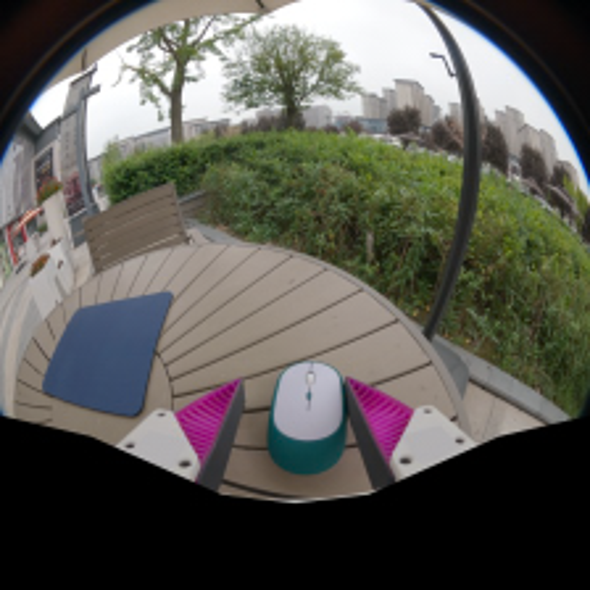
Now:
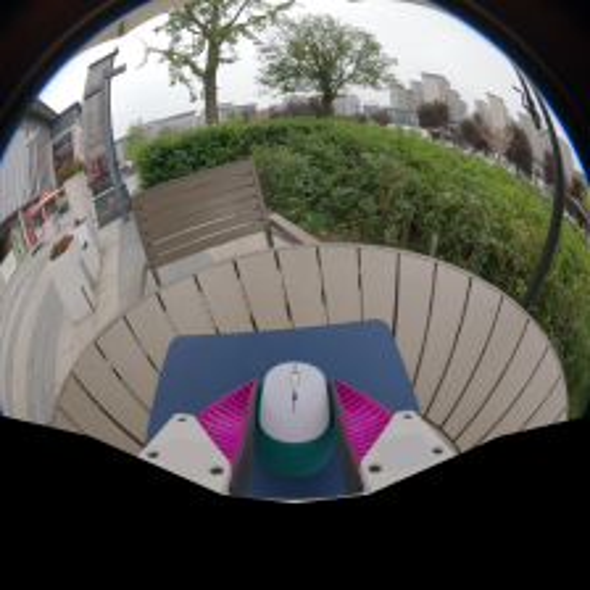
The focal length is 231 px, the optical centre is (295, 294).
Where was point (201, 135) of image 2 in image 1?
[162, 156]
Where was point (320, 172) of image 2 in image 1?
[266, 185]
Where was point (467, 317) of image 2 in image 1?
[257, 287]
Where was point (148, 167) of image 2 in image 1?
[115, 188]
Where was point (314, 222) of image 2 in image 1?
[260, 234]
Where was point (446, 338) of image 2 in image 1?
[219, 303]
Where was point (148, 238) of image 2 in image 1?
[96, 255]
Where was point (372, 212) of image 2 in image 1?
[309, 218]
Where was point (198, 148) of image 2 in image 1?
[159, 169]
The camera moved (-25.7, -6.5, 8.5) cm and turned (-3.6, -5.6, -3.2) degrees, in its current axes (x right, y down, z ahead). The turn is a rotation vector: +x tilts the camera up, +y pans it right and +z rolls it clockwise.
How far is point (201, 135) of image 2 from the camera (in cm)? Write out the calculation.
In image 1: (162, 156)
Lens distortion: too large to triangulate
Depth ≈ 227.3 cm
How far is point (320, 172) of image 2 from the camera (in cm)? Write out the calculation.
In image 1: (266, 185)
Lens distortion: too large to triangulate
Depth ≈ 195.4 cm
